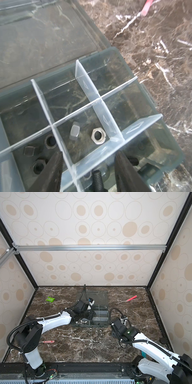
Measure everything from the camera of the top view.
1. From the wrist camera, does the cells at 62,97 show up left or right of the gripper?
left
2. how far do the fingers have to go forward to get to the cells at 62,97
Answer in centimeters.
12
